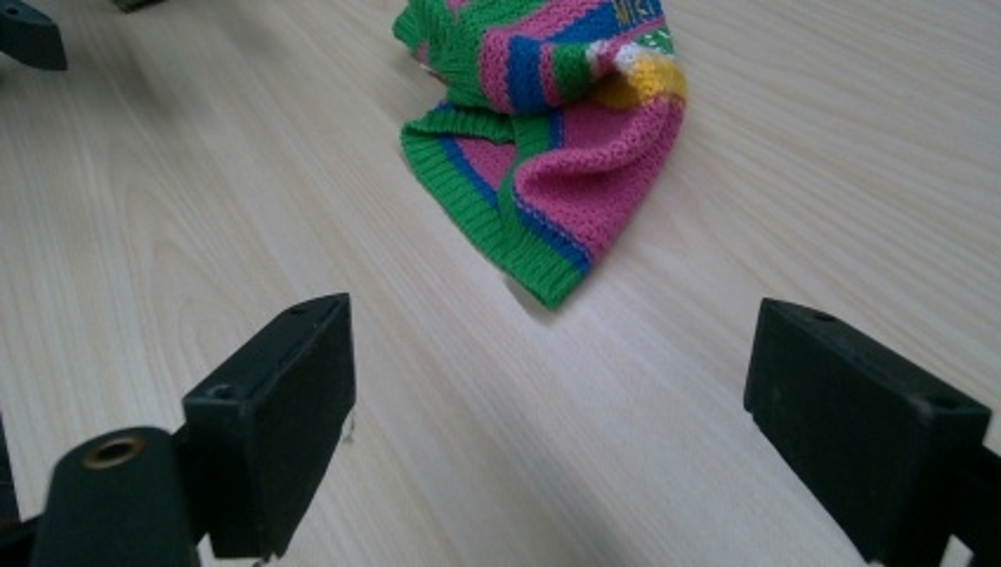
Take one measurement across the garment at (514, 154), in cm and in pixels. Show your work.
Actual span ≈ 11.6 cm
Edge pixels: (404, 154), (666, 154)
Span in the image = 666 − 404 = 262 px
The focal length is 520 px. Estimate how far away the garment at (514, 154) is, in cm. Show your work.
Depth = focal length × actual span ÷ span in the image = 520 × 11.6 ÷ 262 = 23.0 cm
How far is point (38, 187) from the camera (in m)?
0.245
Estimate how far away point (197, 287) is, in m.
0.207
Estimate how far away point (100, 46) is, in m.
0.310
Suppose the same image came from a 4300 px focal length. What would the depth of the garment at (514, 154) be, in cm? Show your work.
Depth = focal length × actual span ÷ span in the image = 4300 × 11.6 ÷ 262 = 190.4 cm
